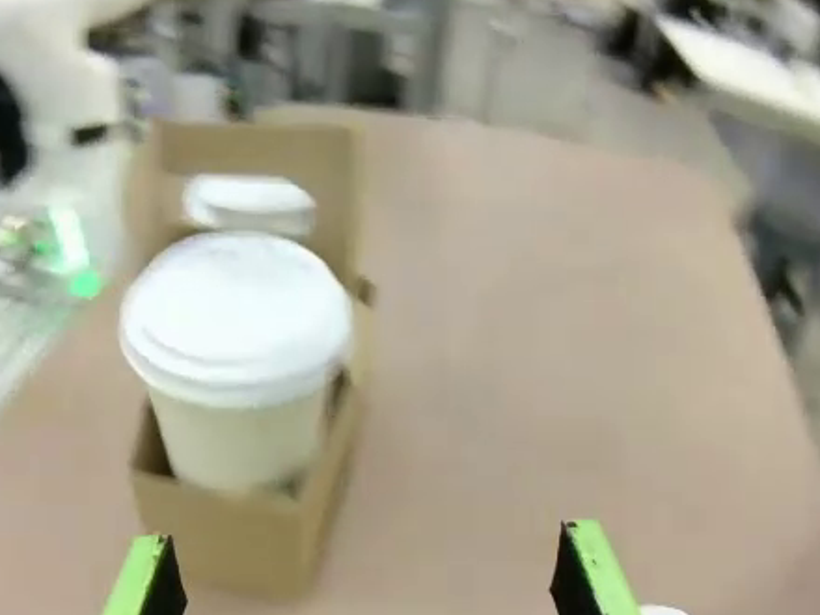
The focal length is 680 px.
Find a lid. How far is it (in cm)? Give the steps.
Pixel: (239, 317)
Edge pixels: (122, 320), (351, 320)
Apparent size = 351 - 122 = 229 px
True size ≈ 8.6 cm
Depth = focal length * true size / apparent size = 680 * 8.6 / 229 = 25.5 cm
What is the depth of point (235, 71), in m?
2.133
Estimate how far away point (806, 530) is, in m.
0.374
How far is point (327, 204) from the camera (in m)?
0.276
